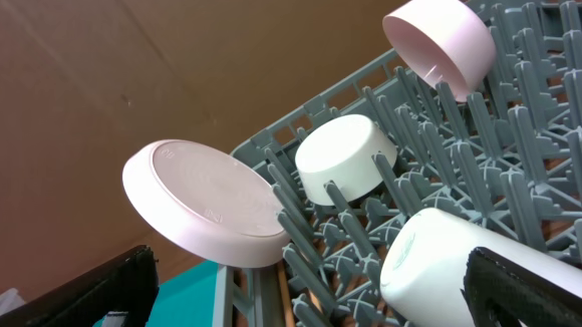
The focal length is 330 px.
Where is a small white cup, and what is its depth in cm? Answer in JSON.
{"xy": [437, 32], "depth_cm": 27.9}
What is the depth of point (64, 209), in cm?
64.9
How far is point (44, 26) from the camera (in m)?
0.51
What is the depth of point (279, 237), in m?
0.31
